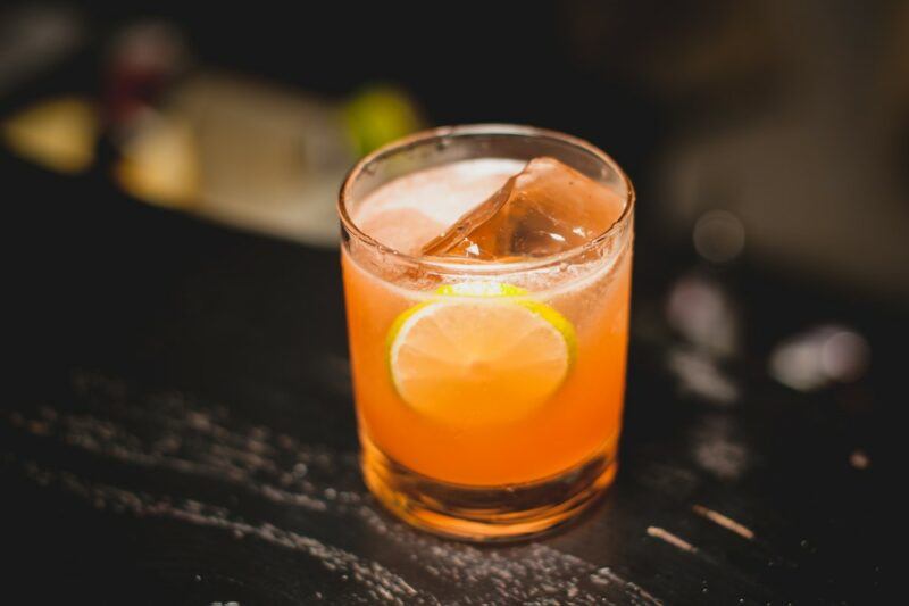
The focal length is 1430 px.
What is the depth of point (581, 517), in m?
0.416
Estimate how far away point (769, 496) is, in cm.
41.9
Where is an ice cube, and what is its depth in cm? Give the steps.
Location: (532, 216)
Endpoints: (423, 248), (614, 191)
Size in the image = √((614 − 423)² + (248 − 191)²) = 199 px
Physical size ≈ 5.6 cm
Distance from the camera = focal length × physical size ÷ size in the image = 1430 × 5.6 ÷ 199 = 40.2 cm
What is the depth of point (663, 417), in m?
0.446
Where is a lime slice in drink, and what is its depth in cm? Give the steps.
Location: (480, 354)
Endpoints: (389, 363), (575, 347)
Size in the image = √((575 − 389)² + (363 − 347)²) = 187 px
Physical size ≈ 5.1 cm
Distance from the camera = focal length × physical size ÷ size in the image = 1430 × 5.1 ÷ 187 = 39.0 cm
